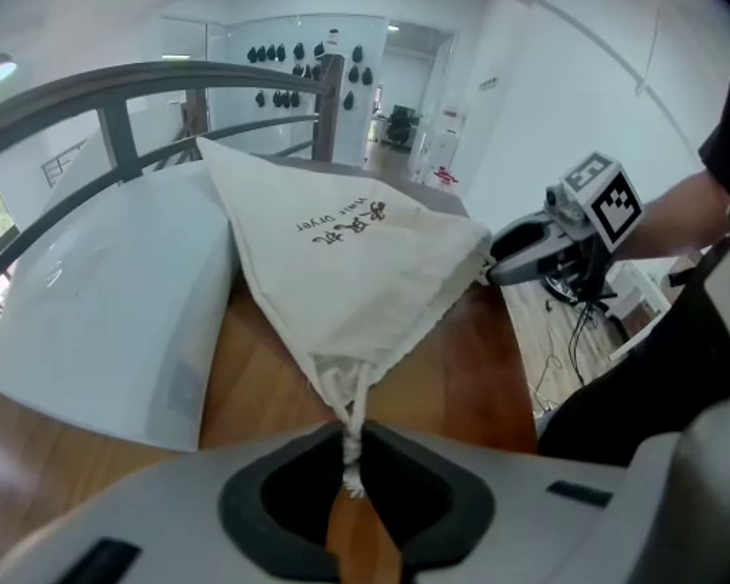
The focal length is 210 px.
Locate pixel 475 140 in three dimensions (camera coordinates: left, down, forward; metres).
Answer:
(-1.160, -1.609, 1.941)

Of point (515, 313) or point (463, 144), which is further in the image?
point (463, 144)

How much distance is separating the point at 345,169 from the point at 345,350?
0.499 m

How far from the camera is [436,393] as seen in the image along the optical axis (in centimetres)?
14.9

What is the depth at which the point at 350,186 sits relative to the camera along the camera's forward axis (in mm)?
234

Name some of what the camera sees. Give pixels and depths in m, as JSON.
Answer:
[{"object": "bag", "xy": [347, 254], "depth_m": 0.179}]

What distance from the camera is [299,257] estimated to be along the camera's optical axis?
171 mm

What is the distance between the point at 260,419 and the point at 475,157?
262.1 centimetres

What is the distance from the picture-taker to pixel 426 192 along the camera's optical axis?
0.476 m

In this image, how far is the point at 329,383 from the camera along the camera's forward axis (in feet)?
0.436

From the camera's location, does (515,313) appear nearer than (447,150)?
Yes

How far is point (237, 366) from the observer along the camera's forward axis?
0.131m

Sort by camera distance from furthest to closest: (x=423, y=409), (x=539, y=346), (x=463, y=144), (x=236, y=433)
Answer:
1. (x=463, y=144)
2. (x=539, y=346)
3. (x=423, y=409)
4. (x=236, y=433)

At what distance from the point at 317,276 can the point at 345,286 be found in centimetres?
2.3

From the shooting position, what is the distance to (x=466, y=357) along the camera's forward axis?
6.96 inches

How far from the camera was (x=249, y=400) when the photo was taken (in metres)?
0.117

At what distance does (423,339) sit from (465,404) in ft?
0.210

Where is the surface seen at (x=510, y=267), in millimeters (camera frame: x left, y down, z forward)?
(-157, -29, 212)
